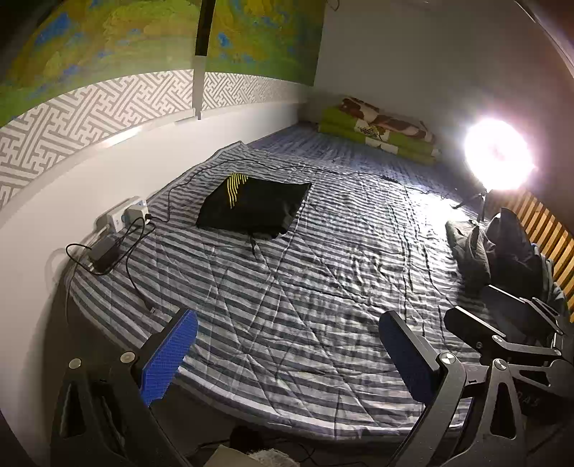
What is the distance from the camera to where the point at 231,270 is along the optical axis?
1.388 ft

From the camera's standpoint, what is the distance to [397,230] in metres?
0.59

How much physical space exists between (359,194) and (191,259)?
58.2cm

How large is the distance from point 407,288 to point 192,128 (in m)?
0.81

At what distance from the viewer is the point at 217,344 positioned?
1.005ft

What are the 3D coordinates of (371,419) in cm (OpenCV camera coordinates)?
(12.1, 24.8, 23.0)

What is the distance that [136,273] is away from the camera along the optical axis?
1.257ft

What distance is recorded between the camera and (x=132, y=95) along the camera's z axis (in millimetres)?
339

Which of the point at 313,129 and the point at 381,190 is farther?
the point at 313,129

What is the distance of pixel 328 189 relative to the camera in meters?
0.74

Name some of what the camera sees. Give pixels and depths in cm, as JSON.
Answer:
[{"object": "folded black pants", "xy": [253, 206], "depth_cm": 53.4}, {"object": "striped bedspread", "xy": [305, 305], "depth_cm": 38.1}, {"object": "power strip", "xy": [121, 216], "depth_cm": 45.7}, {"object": "striped bed", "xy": [323, 287], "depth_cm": 41.6}]

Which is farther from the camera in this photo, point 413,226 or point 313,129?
point 313,129

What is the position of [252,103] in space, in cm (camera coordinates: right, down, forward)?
(-16.0, -65.9, 86.8)

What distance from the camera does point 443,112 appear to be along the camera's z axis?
131.2 cm

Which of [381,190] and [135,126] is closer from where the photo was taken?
[135,126]

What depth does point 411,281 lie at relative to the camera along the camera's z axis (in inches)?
17.57

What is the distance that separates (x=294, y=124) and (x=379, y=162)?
2.911ft

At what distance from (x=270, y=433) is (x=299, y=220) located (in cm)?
48.0
